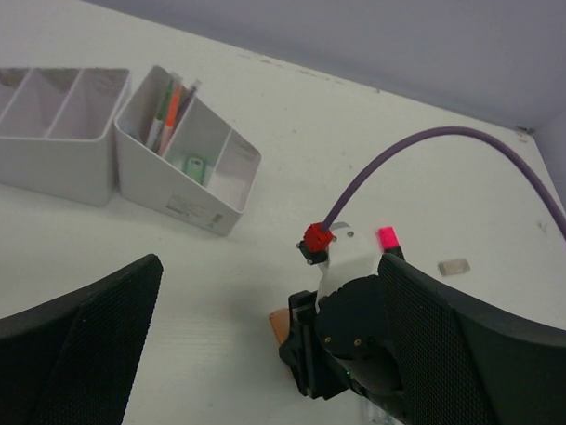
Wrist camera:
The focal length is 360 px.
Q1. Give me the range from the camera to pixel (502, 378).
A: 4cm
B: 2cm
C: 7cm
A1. C

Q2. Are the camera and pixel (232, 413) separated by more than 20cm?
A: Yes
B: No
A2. A

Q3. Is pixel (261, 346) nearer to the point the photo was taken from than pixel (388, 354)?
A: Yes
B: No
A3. B

